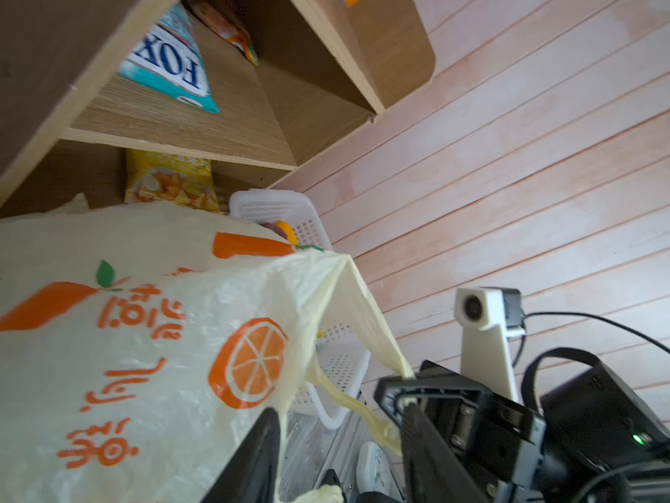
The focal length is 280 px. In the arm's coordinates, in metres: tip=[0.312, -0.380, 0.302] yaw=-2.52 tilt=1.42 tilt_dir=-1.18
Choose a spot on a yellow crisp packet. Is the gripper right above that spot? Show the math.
Yellow crisp packet: at (172, 178)
Where the gripper would land: (129, 481)
Gap right in the image ≈ -0.054 m (measured in the arm's xy plane; from this camera angle, the point appears right of the landing spot)
Gap up in the image ≈ 0.324 m
Image right, in the arm's axes = (cos(yaw), sin(yaw)) = (cos(-2.52), sin(-2.52)) = (-0.813, -0.582)
Image up, in the arm's axes = (-sin(yaw), cos(yaw)) = (0.582, -0.813)
Move = gap right × image right + gap up × image up = -0.054 × (-0.813, -0.582) + 0.324 × (0.582, -0.813) = (0.232, -0.232) m
Goal = tip + move = (0.312, -0.380) + (0.232, -0.232) = (0.544, -0.612) m
Distance to move = √(0.232² + (-0.232)²) = 0.328 m
Lined up (within 0.02 m)? 0.328 ≥ 0.02, so no
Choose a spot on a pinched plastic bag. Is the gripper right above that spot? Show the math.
Pinched plastic bag: at (133, 322)
Where the gripper would land: (129, 481)
Gap right in the image ≈ -0.040 m
Gap up in the image ≈ 0.056 m
Image right, in the arm's axes = (cos(yaw), sin(yaw)) = (cos(-2.52), sin(-2.52)) = (-0.813, -0.582)
Image up, in the arm's axes = (-sin(yaw), cos(yaw)) = (0.582, -0.813)
Move = gap right × image right + gap up × image up = -0.040 × (-0.813, -0.582) + 0.056 × (0.582, -0.813) = (0.065, -0.022) m
Goal = tip + move = (0.312, -0.380) + (0.065, -0.022) = (0.377, -0.402) m
Distance to move = √(0.065² + (-0.022)²) = 0.069 m
Lined up (within 0.02 m)? 0.069 ≥ 0.02, so no
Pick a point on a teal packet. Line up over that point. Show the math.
Teal packet: at (164, 62)
Where the gripper would land: (129, 481)
Gap right in the image ≈ -0.121 m (measured in the arm's xy plane; from this camera angle, the point appears right of the landing spot)
Gap up in the image ≈ 0.222 m
Image right, in the arm's axes = (cos(yaw), sin(yaw)) = (cos(-2.52), sin(-2.52)) = (-0.813, -0.582)
Image up, in the arm's axes = (-sin(yaw), cos(yaw)) = (0.582, -0.813)
Move = gap right × image right + gap up × image up = -0.121 × (-0.813, -0.582) + 0.222 × (0.582, -0.813) = (0.228, -0.110) m
Goal = tip + move = (0.312, -0.380) + (0.228, -0.110) = (0.540, -0.490) m
Distance to move = √(0.228² + (-0.110)²) = 0.253 m
Lined up already (within 0.02 m)? 0.253 ≥ 0.02, so no
